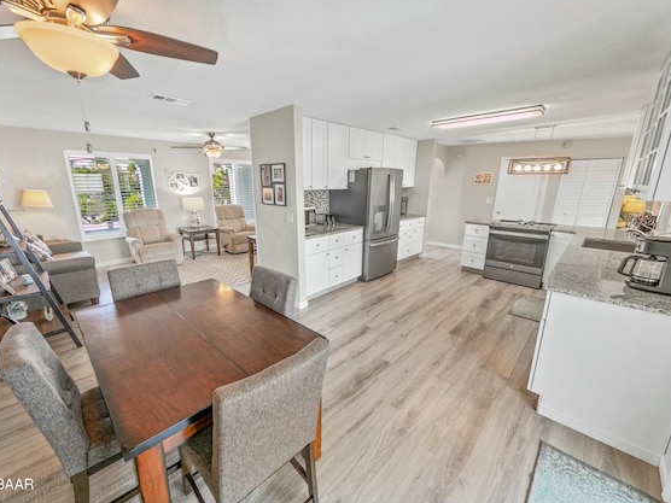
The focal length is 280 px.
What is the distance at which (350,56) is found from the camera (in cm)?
186

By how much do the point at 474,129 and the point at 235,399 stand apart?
4.92 metres

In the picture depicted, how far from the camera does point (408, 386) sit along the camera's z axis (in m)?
2.23

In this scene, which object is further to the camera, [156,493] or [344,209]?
[344,209]

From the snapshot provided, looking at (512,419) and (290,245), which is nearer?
(512,419)

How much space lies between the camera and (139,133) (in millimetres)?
4641

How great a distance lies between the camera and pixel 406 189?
604 centimetres

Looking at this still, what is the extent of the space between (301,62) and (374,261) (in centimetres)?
308

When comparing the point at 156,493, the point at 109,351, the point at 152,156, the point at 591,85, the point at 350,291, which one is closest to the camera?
the point at 156,493

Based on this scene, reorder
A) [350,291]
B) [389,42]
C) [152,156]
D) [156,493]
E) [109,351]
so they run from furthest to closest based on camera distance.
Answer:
[152,156] → [350,291] → [389,42] → [109,351] → [156,493]

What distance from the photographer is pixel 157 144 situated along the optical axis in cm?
539

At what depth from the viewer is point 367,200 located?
13.7 feet

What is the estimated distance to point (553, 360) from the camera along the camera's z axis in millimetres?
1918

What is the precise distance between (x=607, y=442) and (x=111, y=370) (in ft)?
9.06

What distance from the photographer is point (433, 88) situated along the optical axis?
254cm

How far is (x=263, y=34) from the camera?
1.56 m

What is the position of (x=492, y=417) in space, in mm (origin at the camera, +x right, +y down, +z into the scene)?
(1067, 1136, 1973)

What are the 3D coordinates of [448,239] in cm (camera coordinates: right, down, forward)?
(266, -29, 680)

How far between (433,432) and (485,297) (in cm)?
265

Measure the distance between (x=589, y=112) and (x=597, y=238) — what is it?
1.49m

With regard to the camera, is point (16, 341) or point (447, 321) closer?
point (16, 341)

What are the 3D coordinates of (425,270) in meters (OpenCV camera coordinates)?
(1.60, 0.35, 5.12)

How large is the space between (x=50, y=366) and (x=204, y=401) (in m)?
0.84
